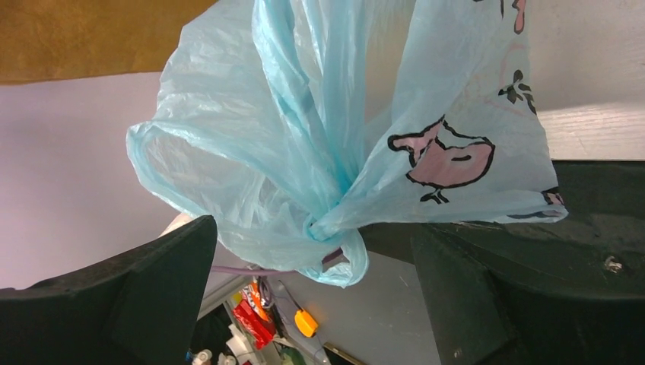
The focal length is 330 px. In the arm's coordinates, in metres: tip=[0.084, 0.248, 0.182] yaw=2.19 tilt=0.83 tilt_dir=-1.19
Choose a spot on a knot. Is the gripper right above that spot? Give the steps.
Knot: at (328, 226)
Going straight down, the gripper lands at: (319, 218)
Gap right in the image ~ 0.007 m
Gap up in the image ~ 0.000 m
Image right, in the arm's axes = (cos(yaw), sin(yaw)) = (cos(2.19), sin(2.19)) = (-0.580, 0.814)
Image up, in the arm's axes = (-sin(yaw), cos(yaw)) = (-0.814, -0.580)
Move = gap right * image right + gap up * image up = 0.007 * (-0.580, 0.814) + 0.000 * (-0.814, -0.580) = (-0.004, 0.006) m
Goal = tip + move = (0.084, 0.248) + (-0.004, 0.006) = (0.080, 0.254) m
Distance to move = sqrt((-0.004)**2 + 0.006**2) = 0.007 m
Lined up (within 0.02 m)? 0.007 < 0.02, so yes
